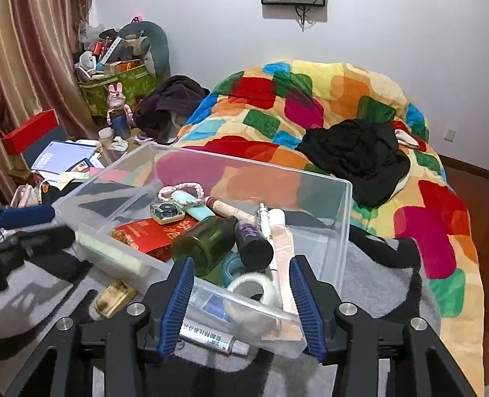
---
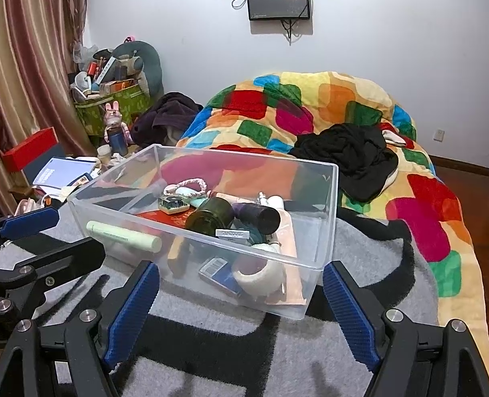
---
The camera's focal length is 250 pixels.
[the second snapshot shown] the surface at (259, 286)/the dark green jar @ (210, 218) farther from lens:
the dark green jar @ (210, 218)
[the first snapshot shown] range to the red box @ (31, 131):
764 mm
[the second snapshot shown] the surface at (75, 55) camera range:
1475 mm
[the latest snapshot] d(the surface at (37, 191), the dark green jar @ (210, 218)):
927 mm
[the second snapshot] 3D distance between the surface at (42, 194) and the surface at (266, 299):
955 mm
